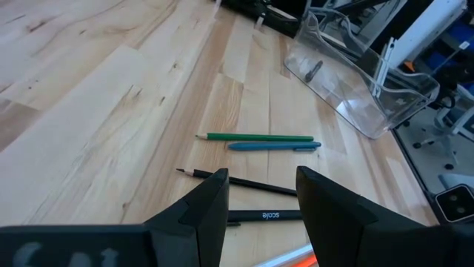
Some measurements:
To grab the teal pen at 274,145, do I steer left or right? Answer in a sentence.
The side of the gripper that the teal pen at 274,145 is on is the right.
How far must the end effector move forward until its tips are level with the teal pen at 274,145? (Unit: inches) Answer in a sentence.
Moving straight along its axis, the tool tip reaches the level of the teal pen at 274,145 after 7.2 inches.
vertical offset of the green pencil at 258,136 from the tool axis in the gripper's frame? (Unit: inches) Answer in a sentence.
The up/down move of the end effector in its own frame that lines it up with the green pencil at 258,136 is 1.9 inches down.
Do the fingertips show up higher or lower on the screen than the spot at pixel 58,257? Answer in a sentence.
The fingertips are higher in the photo.
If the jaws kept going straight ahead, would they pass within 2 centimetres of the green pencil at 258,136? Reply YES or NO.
NO
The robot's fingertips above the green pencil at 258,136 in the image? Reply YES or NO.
NO.
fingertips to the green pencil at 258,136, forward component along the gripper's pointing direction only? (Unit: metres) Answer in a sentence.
The forward offset of the green pencil at 258,136 from the gripper's fingertips along the gripper's pointing direction is 0.186 metres.
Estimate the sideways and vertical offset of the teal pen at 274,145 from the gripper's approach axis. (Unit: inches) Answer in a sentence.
Aligning the claw with the teal pen at 274,145 in the gripper frame takes 1.3 inches right and 2.3 inches down.
